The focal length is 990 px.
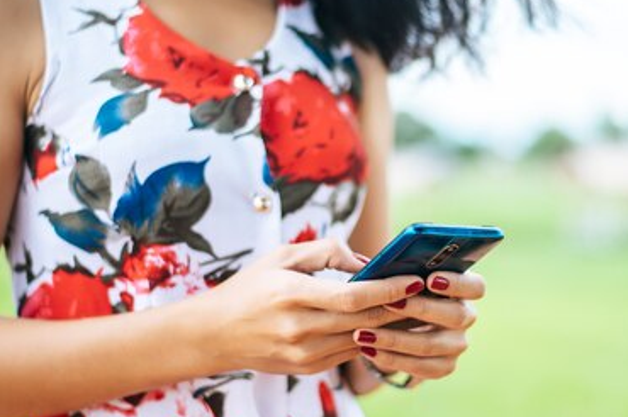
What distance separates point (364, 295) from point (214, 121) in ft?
0.81

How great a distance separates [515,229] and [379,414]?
7548mm

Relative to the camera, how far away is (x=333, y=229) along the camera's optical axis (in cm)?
99

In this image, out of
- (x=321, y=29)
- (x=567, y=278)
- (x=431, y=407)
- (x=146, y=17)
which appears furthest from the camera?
(x=567, y=278)

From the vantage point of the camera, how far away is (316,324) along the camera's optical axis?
72 cm

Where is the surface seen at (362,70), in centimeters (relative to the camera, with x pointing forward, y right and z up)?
(111, 5, 16)

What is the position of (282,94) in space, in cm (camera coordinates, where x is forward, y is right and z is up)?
(94, -3, 11)

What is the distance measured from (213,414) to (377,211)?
0.32 m

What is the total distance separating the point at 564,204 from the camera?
11694 mm

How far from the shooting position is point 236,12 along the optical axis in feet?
3.31

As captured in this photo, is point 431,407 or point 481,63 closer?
point 481,63

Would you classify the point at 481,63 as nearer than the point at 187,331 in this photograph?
No

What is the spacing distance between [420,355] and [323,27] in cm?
43

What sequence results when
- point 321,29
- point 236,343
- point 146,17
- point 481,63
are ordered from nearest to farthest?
point 236,343
point 146,17
point 321,29
point 481,63

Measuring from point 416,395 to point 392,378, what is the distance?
9.25 feet

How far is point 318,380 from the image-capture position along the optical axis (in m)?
0.98

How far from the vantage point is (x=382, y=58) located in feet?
3.76

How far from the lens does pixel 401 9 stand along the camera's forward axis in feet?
3.80

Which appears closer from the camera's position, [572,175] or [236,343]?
[236,343]

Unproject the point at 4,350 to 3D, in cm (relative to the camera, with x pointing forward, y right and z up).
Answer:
(82, -25, -11)

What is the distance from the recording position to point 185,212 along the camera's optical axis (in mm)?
854

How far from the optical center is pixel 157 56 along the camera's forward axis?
2.89ft

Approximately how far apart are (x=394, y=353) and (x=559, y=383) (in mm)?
3238
